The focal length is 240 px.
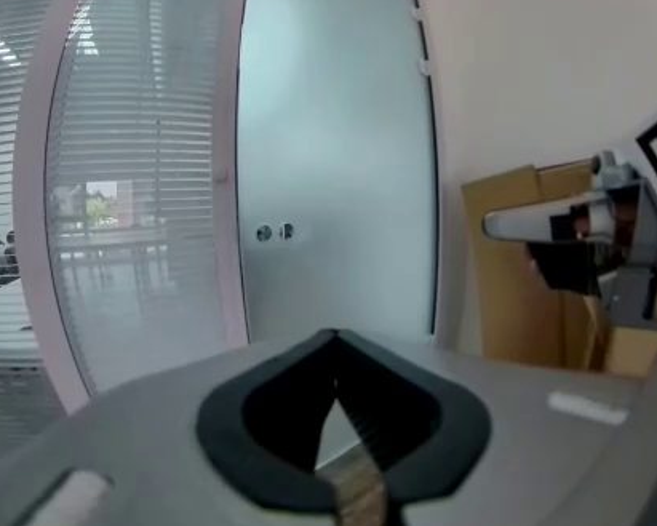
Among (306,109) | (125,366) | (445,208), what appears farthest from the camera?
(445,208)

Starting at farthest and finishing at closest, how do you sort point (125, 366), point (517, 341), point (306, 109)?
point (517, 341) → point (306, 109) → point (125, 366)

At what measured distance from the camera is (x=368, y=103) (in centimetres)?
69.2

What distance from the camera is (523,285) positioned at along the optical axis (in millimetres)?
727

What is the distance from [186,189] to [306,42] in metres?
0.559

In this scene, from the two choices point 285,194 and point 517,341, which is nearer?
point 285,194

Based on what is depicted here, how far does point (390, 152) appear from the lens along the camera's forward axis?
0.783 m

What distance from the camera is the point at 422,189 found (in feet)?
3.002

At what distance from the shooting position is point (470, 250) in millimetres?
1039

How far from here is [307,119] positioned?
0.587 metres

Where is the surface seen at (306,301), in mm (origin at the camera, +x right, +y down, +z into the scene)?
(-63, 110, 694)

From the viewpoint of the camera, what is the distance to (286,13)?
18.41 inches

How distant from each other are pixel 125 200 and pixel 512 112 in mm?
1331

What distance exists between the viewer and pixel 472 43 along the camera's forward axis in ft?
2.404

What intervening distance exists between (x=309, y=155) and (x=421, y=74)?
73.2 centimetres

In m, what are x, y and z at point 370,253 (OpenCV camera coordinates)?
(0.139, -0.030, 0.802)

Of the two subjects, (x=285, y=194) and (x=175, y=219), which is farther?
(x=285, y=194)

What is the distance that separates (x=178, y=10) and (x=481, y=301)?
4.282 ft

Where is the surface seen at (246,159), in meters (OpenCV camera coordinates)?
(-0.199, -0.247, 0.525)

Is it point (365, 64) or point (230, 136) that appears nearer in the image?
point (230, 136)

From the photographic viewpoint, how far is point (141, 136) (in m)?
0.382

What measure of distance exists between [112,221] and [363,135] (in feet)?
2.404

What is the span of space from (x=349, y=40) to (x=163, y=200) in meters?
0.777
